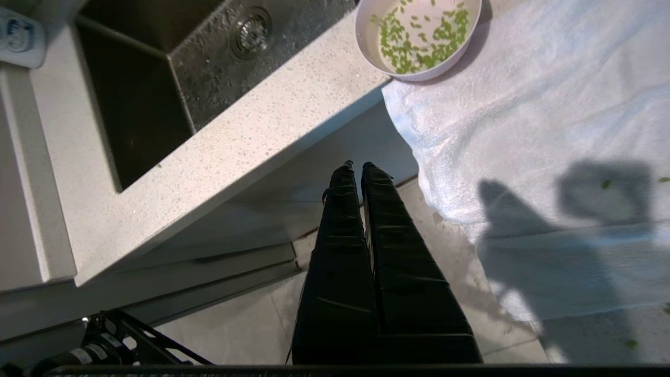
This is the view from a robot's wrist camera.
quick check: the spot at <524, 287> or the small pale pink bowl at <416, 36> closer to cam? -> The spot at <524, 287>.
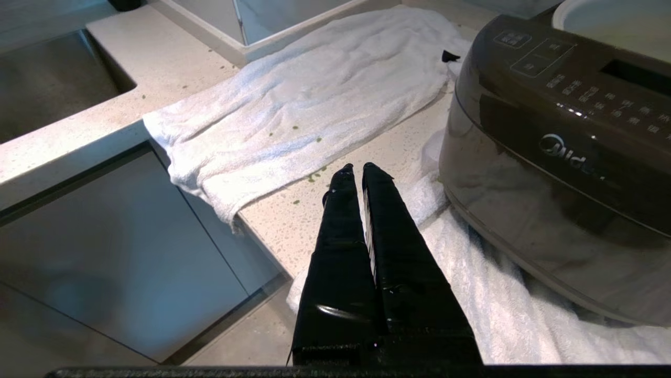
quick check: the spot at <455, 46> or the towel at <315, 115> closer to cam? -> The towel at <315, 115>.
